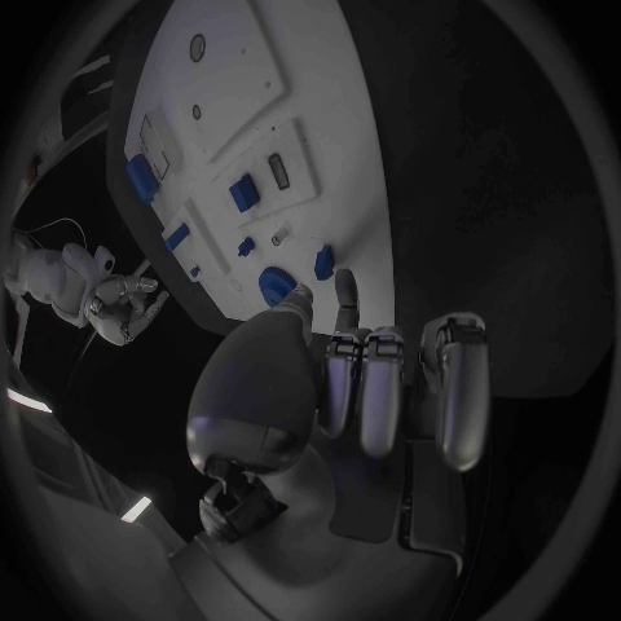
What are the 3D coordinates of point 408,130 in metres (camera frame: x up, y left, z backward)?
(0.091, -0.060, -0.078)

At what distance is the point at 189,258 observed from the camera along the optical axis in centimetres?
25.4

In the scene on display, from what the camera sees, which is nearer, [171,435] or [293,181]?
[293,181]

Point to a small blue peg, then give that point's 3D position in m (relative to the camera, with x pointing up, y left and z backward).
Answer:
(324, 263), at (0.033, -0.010, -0.145)

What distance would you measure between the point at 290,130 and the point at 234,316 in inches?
12.15

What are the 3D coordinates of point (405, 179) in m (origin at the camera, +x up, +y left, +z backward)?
(0.074, -0.064, -0.099)

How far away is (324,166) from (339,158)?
0.013m

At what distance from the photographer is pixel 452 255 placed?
113 millimetres

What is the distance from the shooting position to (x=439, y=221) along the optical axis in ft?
0.341

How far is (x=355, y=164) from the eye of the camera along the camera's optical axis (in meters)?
0.102

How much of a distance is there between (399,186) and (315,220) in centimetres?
7.1

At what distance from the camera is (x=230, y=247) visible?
0.695ft

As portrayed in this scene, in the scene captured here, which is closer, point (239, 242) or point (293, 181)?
point (293, 181)

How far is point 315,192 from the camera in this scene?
0.118 metres

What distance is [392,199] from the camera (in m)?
0.112

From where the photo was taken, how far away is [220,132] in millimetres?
107

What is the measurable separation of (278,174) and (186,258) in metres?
0.240

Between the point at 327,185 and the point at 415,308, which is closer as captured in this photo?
the point at 327,185
